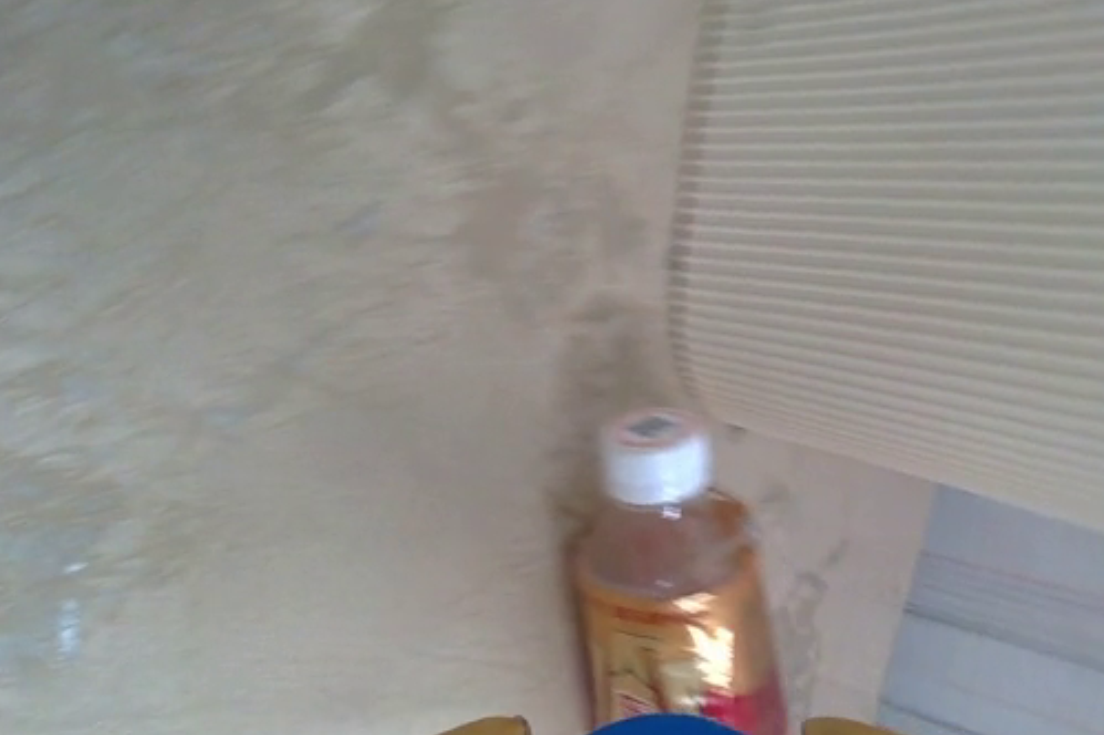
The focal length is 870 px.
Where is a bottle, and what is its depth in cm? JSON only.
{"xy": [671, 592], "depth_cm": 24.3}
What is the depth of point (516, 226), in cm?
22.9
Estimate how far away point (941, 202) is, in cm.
23.9
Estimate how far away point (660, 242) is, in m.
0.284
